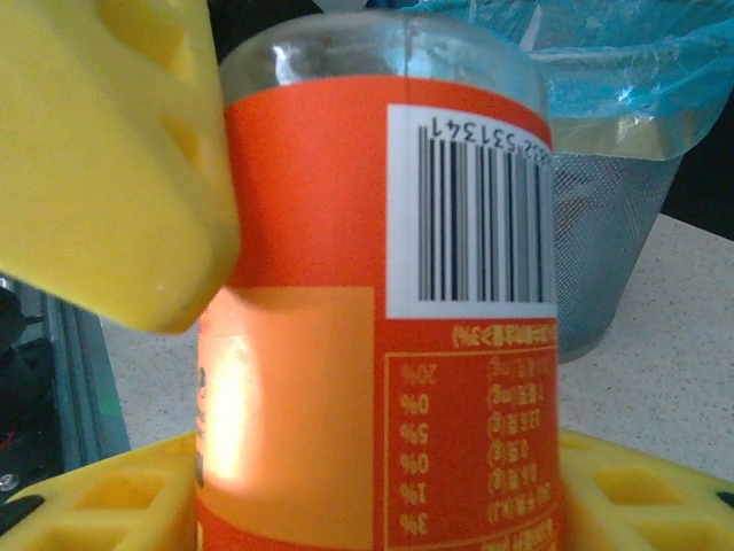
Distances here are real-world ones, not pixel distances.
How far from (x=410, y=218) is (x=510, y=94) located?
24mm

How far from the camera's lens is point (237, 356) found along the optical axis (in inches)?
2.32

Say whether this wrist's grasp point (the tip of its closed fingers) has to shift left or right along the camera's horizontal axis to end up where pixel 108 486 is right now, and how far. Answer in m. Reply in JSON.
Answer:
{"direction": "left", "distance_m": 0.043}

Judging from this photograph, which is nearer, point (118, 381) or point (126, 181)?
point (126, 181)

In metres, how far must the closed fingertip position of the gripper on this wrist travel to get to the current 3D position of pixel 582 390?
0.372

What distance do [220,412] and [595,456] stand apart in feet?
0.196

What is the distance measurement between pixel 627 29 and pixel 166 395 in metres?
0.548

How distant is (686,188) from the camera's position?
582 millimetres

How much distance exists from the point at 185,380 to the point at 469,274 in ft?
1.495

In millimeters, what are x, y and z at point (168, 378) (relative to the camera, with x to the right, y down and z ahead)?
(-205, 100, 457)

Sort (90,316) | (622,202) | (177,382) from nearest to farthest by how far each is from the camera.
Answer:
(622,202)
(177,382)
(90,316)

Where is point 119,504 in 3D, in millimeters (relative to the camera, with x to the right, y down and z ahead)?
(-40, 36, 71)

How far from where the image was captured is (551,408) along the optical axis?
0.064 meters

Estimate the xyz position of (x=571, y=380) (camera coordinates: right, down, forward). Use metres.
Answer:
(0.188, 0.093, 0.415)

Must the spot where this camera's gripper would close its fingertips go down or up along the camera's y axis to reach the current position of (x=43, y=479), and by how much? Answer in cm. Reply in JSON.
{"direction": "down", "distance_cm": 13.3}

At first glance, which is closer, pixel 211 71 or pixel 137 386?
pixel 211 71

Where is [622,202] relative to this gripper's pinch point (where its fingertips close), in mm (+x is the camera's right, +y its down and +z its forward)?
(174, -88, 216)

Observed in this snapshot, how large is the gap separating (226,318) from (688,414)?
1.450 feet

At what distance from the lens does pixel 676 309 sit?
473 mm

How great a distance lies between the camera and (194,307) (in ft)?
0.155

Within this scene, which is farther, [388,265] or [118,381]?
[118,381]

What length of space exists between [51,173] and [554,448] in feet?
0.233

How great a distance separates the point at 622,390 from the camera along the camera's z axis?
0.400m

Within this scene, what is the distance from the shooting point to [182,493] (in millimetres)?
66

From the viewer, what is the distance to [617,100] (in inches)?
9.53

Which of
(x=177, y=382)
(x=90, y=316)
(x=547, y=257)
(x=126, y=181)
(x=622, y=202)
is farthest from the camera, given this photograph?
(x=90, y=316)

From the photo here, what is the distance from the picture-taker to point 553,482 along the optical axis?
0.213ft
